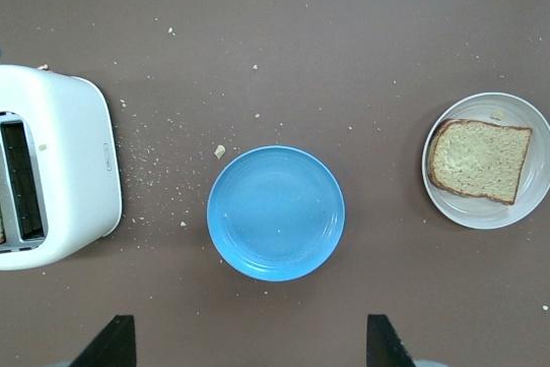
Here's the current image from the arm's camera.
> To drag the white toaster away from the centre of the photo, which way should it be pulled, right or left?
left
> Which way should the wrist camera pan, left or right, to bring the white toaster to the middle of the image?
left
